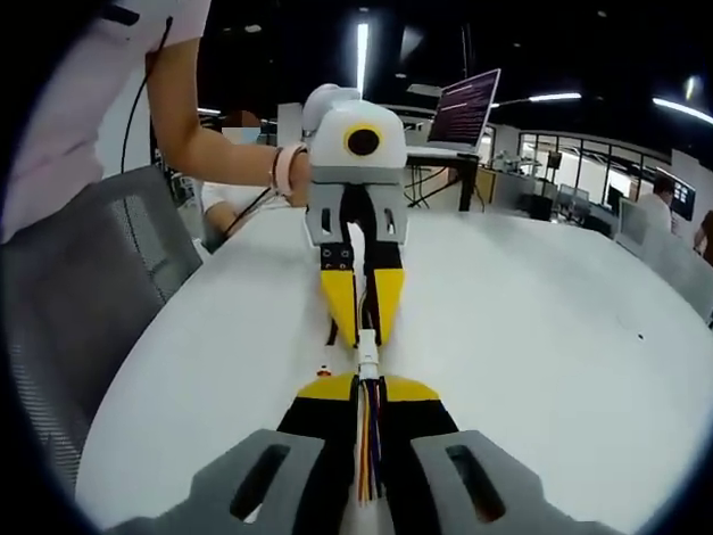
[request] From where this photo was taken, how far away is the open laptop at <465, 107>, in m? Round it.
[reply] 0.49 m
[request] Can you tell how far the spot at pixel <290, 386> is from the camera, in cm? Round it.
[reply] 14 cm
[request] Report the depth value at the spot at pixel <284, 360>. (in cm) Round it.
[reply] 16 cm
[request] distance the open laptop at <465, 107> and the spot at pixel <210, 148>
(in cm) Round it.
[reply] 60 cm
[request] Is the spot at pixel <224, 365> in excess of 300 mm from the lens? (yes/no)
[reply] No
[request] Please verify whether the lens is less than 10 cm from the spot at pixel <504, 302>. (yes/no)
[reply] No
